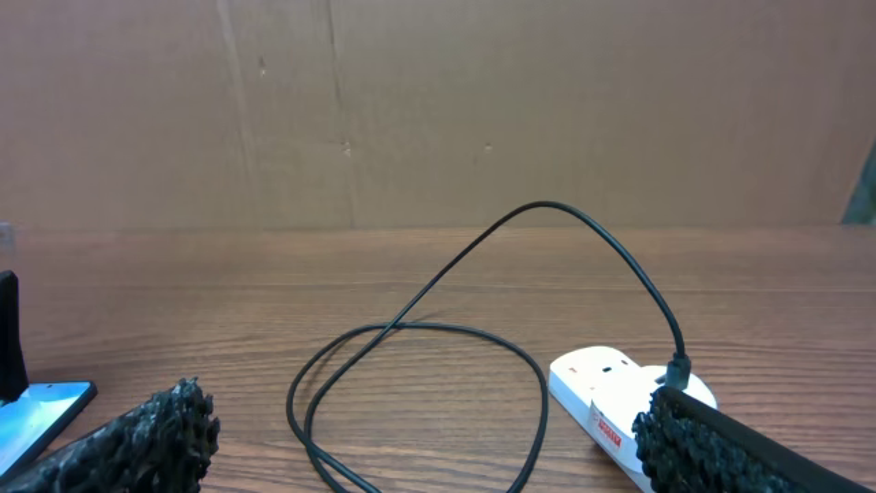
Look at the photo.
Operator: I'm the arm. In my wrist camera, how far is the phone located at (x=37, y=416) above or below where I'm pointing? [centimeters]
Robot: 18.5 centimetres down
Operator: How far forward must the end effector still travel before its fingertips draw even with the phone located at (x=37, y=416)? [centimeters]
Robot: 17.4 centimetres
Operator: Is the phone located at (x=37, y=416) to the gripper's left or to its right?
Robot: left
